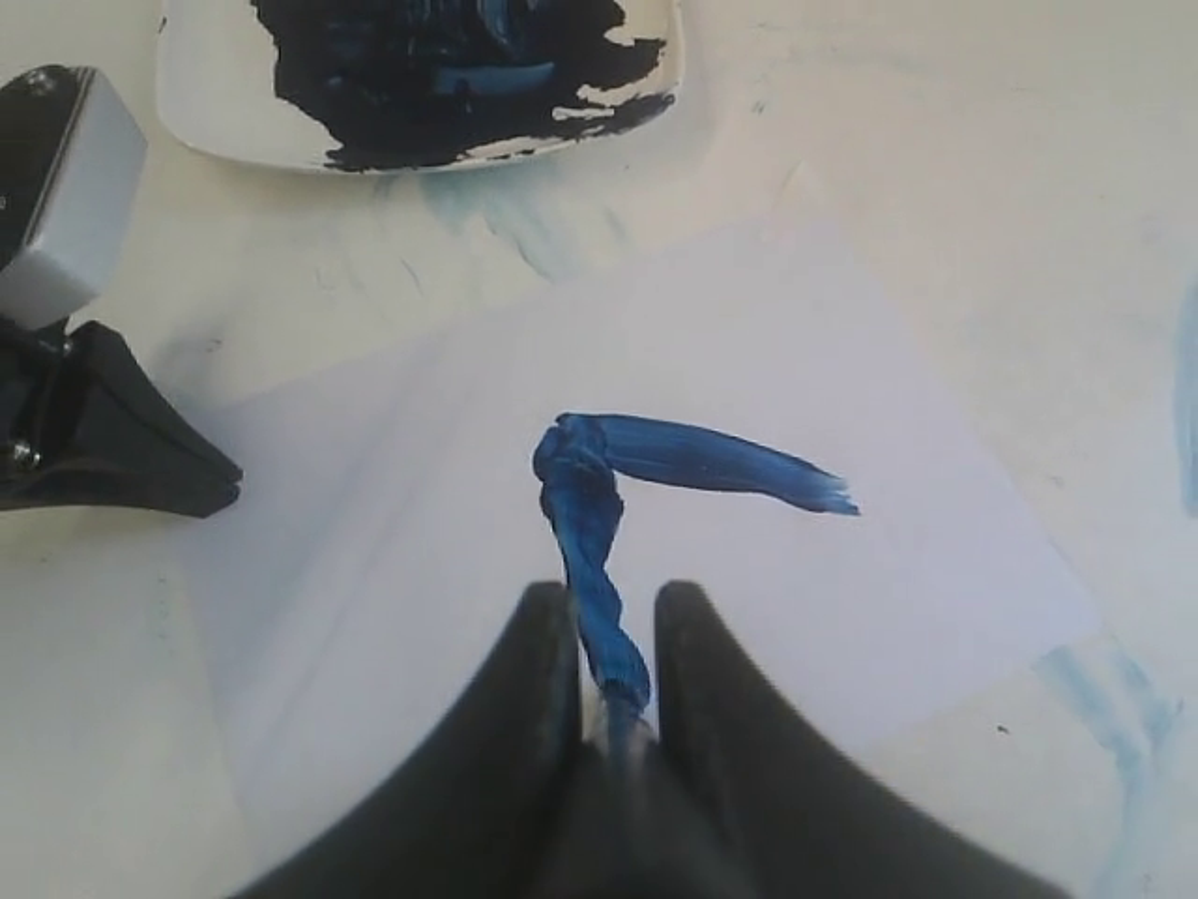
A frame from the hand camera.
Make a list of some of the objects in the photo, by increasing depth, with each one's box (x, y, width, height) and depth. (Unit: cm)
1. white paper sheet: [185, 221, 912, 644], 34.6 cm
2. white plate: [157, 0, 526, 174], 42.7 cm

